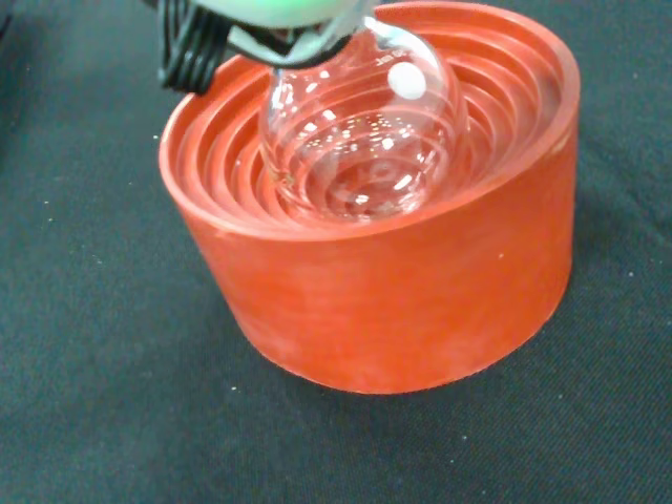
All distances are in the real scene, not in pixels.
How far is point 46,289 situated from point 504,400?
142 millimetres

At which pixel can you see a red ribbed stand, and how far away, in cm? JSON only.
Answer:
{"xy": [378, 285], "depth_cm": 12.2}

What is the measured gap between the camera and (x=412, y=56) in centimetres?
14.2

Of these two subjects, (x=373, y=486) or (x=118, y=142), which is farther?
(x=118, y=142)

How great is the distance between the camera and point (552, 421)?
0.134m

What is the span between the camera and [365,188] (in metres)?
0.149

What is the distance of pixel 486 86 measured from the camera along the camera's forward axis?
0.160 metres

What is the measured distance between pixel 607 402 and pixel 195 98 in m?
0.120

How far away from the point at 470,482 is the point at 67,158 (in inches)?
8.11

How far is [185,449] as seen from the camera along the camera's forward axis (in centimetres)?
14.8

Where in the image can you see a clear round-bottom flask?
[362, 132]

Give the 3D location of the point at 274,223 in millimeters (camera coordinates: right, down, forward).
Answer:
(-15, -7, 146)

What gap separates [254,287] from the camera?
5.22 inches

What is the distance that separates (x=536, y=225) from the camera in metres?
0.129

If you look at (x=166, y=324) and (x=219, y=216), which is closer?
(x=219, y=216)

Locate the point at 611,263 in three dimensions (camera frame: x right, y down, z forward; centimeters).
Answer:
(6.8, 0.3, 16.2)

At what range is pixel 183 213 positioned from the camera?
137mm

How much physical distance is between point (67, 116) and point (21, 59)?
0.301 feet

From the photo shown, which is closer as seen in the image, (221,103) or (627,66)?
(221,103)
